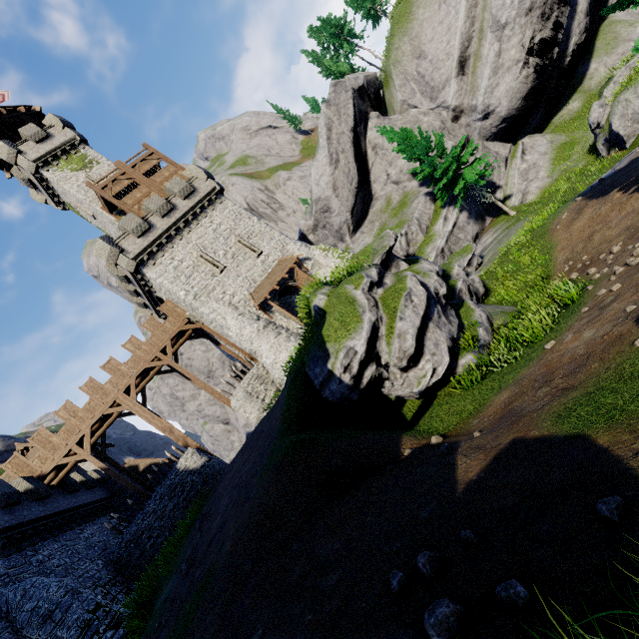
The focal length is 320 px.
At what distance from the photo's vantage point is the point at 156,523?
20.4 m

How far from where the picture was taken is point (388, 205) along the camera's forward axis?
112ft

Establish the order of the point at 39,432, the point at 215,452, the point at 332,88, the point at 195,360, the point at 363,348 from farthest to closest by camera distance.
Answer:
the point at 215,452, the point at 195,360, the point at 332,88, the point at 39,432, the point at 363,348

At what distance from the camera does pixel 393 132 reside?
1073 inches

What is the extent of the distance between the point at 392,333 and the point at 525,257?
1317 centimetres

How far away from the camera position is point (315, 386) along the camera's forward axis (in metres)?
12.0

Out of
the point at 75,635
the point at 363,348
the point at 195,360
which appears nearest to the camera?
the point at 363,348

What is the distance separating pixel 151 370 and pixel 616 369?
92.1ft

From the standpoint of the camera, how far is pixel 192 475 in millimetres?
21828

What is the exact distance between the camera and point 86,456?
21766 millimetres

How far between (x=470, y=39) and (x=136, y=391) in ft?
137

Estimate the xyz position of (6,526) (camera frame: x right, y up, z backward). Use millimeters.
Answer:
(-15231, -10081, -15547)

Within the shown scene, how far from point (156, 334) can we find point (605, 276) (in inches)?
1070

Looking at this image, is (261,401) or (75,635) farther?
(261,401)

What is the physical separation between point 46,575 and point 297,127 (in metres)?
67.2

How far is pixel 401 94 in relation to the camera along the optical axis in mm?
33500

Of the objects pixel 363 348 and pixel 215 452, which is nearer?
pixel 363 348

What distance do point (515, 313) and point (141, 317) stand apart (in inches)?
2510

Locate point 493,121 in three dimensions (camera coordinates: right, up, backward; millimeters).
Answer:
(16240, 18474, -29781)

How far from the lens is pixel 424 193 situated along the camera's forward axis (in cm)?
3120

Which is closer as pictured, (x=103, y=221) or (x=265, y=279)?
(x=265, y=279)

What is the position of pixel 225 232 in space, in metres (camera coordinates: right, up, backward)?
(-8.01, 7.42, -27.12)

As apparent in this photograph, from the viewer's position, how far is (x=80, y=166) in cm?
3028
